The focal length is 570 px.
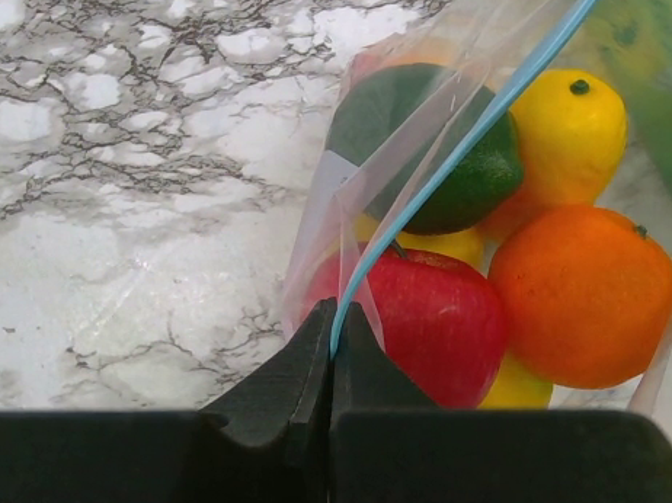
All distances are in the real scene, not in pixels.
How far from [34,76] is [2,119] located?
0.030 meters

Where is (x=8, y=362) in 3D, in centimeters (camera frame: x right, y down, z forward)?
(-17.3, 5.9, 30.9)

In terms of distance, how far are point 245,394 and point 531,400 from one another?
0.585 ft

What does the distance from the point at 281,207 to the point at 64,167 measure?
122 mm

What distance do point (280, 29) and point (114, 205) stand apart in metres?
0.141

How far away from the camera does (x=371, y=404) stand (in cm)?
8.1

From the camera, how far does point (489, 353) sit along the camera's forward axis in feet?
0.639

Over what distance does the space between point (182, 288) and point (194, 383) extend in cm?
5.2

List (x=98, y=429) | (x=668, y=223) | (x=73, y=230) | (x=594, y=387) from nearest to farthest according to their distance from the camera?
(x=98, y=429), (x=594, y=387), (x=73, y=230), (x=668, y=223)

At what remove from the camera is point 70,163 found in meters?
0.324

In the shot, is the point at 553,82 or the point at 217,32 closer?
the point at 553,82

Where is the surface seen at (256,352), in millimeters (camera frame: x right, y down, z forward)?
(-43, 55, 317)

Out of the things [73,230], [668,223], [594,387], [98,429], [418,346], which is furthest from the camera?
[668,223]

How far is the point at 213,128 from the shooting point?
1.087ft

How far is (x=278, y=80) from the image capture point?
337 mm

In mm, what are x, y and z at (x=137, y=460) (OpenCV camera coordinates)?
(-11, 12, 32)

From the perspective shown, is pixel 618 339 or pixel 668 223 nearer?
pixel 618 339

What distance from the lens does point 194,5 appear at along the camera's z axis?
34.0 centimetres

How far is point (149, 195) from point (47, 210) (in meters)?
0.055

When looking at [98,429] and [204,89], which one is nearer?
[98,429]

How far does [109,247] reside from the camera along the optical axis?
319mm

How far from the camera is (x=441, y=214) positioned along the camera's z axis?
210mm

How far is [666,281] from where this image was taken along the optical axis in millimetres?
199
